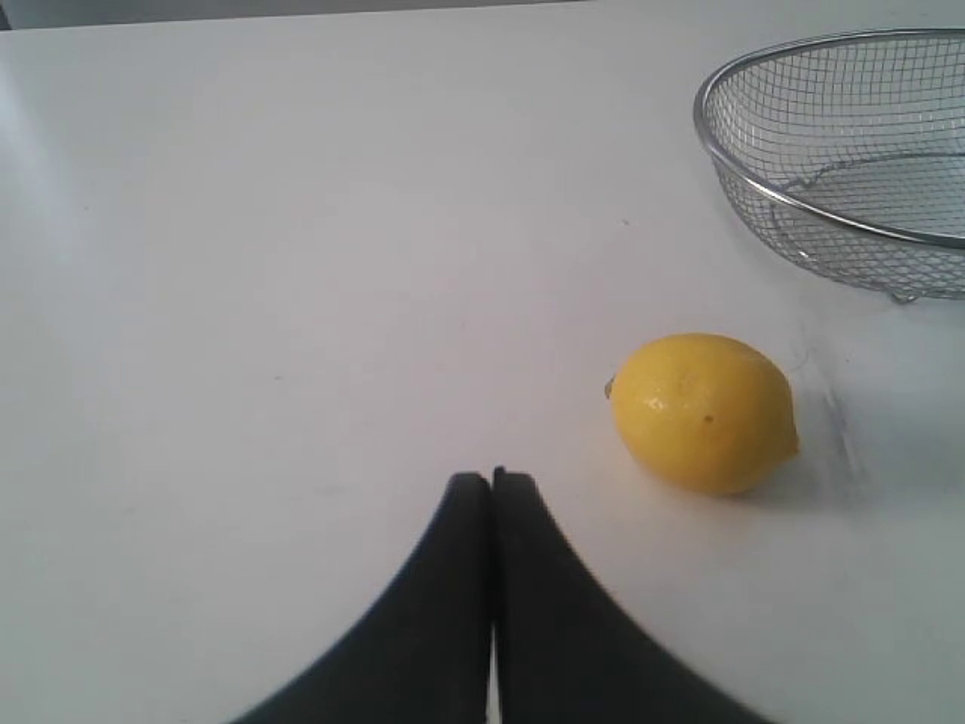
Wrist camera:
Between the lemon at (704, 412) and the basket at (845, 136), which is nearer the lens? lemon
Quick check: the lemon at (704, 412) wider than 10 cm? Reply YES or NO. NO
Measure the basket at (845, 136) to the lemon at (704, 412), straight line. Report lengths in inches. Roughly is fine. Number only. 11
